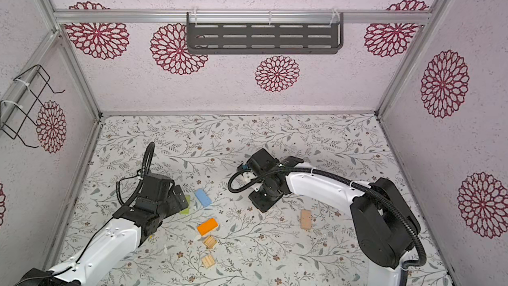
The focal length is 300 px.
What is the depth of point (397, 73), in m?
1.13
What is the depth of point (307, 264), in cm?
85.9
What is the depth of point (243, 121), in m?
1.22
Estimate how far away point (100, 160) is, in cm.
108.8
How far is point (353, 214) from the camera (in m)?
0.52
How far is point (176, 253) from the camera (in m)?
0.87
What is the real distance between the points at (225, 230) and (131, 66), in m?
0.68
